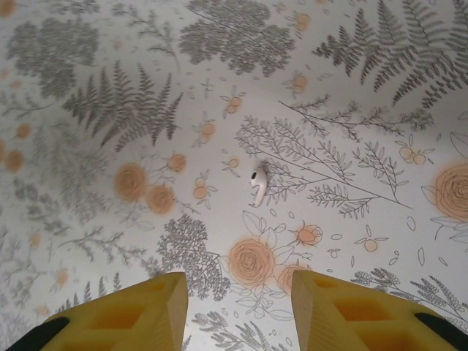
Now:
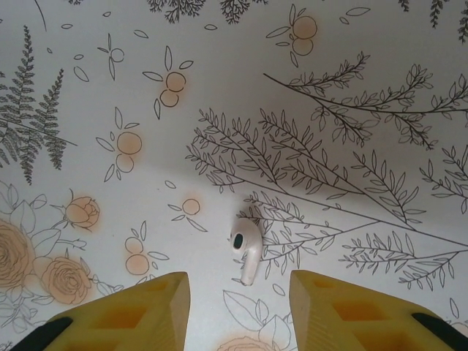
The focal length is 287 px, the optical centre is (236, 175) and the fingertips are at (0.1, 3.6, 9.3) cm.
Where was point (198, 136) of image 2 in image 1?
[242, 128]
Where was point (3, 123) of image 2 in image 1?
[147, 115]
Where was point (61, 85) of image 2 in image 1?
[180, 100]
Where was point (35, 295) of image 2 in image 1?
[141, 206]
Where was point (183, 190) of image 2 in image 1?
[230, 154]
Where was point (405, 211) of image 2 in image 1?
[344, 173]
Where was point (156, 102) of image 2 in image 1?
[224, 110]
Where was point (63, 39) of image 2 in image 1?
[185, 79]
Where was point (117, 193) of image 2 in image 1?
[197, 153]
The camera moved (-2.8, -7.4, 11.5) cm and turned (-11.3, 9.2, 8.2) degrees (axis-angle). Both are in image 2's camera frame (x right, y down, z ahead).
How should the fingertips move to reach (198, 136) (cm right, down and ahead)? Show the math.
Match in image 1: (242, 128)
Lens distortion: small
With the camera's turn undone = (242, 128) rotated by (11.3, -9.2, -8.2) degrees = (183, 69)
Disparity in y = 69 − 136 = -67 px
Pixels from centre = 69 − 175 = -106 px
Depth = (focal length × move down − pixels from centre × move ahead) ÷ disparity = (287 × (-7.4) − (-106) × 11.5) ÷ (-67) = (-2123.8 − (-1219)) ÷ (-67) = -904.8 ÷ (-67) = 13.5 cm
Right of the camera = (x − centre x) × depth ÷ focal length = (198 − 236) × 13.5 ÷ 287 = -1.8 cm
Down from the camera = (y − centre y) × depth ÷ focal length = (136 − 175) × 13.5 ÷ 287 = -1.8 cm
From the fingertips = (right, down, depth) − fingertips = (-1.8, -1.8, 13.5) − (0.1, 3.6, 9.3) = (-1.9, -5.4, 4.2) cm
If I closed now, would that point be between the fingertips? no
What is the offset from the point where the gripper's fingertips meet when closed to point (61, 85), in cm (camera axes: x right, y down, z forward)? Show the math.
Match in image 1: (180, 100)
Lens distortion: small
With the camera's turn undone = (180, 100) rotated by (11.3, -9.2, -8.2) degrees = (108, 43)
Disparity in x = 108 − 61 = 47 px
Pixels from centre = 108 − 236 = -128 px
Depth = (focal length × move right − pixels from centre × move ahead) ÷ disparity = (287 × (-2.8) − (-128) × 11.5) ÷ 47 = (-803.6 − (-1472)) ÷ 47 = 668.4 ÷ 47 = 14.2 cm
Right of the camera = (x − centre x) × depth ÷ focal length = (61 − 236) × 14.2 ÷ 287 = -8.7 cm
Down from the camera = (y − centre y) × depth ÷ focal length = (85 − 175) × 14.2 ÷ 287 = -4.5 cm
From the fingertips = (right, down, depth) − fingertips = (-8.7, -4.5, 14.2) − (0.1, 3.6, 9.3) = (-8.8, -8.1, 4.9) cm
If I closed now, would that point be between the fingertips? no
